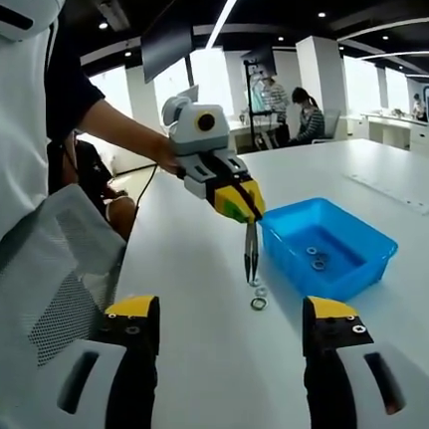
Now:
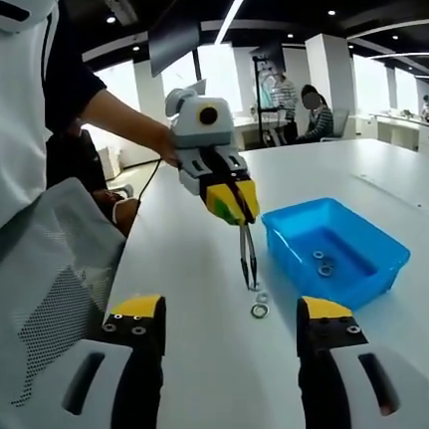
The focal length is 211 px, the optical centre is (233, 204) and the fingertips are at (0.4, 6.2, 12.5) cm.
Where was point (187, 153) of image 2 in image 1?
[188, 159]
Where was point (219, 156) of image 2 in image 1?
[219, 160]
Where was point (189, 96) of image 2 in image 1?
[185, 103]
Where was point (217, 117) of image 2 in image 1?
[214, 123]
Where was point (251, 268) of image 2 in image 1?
[252, 263]
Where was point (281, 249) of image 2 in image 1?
[276, 246]
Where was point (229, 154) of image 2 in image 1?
[228, 157]
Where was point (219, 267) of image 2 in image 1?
[219, 265]
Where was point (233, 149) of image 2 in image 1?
[231, 153]
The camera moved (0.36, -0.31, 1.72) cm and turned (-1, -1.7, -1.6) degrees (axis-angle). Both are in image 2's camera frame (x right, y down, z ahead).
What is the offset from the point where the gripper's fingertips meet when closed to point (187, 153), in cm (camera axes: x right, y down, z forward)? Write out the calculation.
Same point in image 1: (188, 159)
Lens distortion: small
With the camera's turn undone = (188, 159) rotated by (1, 1.7, 1.6) degrees = (196, 154)
Disparity in x = 196 - 187 = 9 px, too small to triangulate
Depth: about 24.3 cm
Right of the camera: about -5.5 cm
Down from the camera: about -6.1 cm
Offset = (right, down, depth) - fingertips = (-5.5, -6.1, 24.3) - (0.4, 6.2, 12.5) = (-5.9, -12.3, 11.8) cm
If I closed now, would that point be between the fingertips? no
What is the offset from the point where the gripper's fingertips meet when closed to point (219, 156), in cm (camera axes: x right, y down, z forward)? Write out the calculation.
Same point in image 1: (219, 160)
Lens distortion: small
With the camera's turn undone = (219, 160) rotated by (1, 1.7, 1.6) degrees = (227, 156)
Disparity in x = 227 - 219 = 8 px, too small to triangulate
Depth: about 25.2 cm
Right of the camera = (x - centre x) * depth / focal length = (219 - 233) * 25.2 / 211 = -1.7 cm
Down from the camera = (y - centre y) * depth / focal length = (156 - 204) * 25.2 / 211 = -5.7 cm
Offset = (right, down, depth) - fingertips = (-1.7, -5.7, 25.2) - (0.4, 6.2, 12.5) = (-2.1, -11.9, 12.7) cm
If I closed now, would that point be between the fingertips? no
